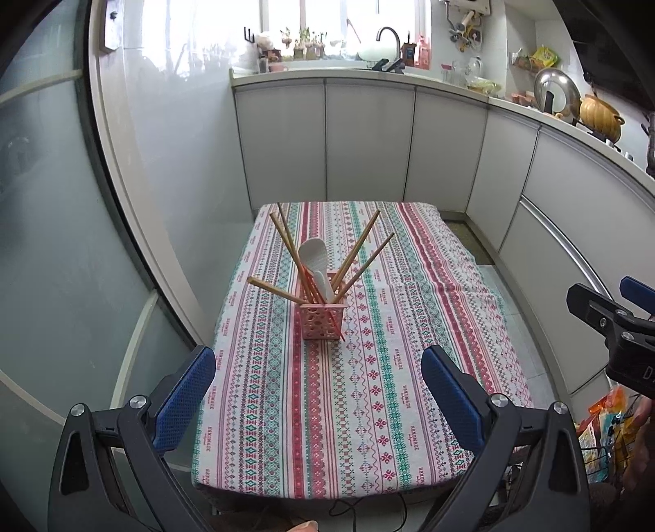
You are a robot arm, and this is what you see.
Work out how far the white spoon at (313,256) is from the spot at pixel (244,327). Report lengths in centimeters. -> ~19.8 cm.
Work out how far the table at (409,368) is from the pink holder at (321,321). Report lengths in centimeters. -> ~17.6 cm.
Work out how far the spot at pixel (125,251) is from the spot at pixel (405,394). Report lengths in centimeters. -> ~49.1 cm.
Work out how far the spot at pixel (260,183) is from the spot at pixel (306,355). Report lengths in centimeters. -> ~102.5 cm.
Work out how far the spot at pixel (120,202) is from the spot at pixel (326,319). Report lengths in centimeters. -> ~35.8 cm.
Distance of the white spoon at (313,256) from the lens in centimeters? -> ~39.4 cm.
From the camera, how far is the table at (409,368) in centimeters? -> ~39.7 cm.
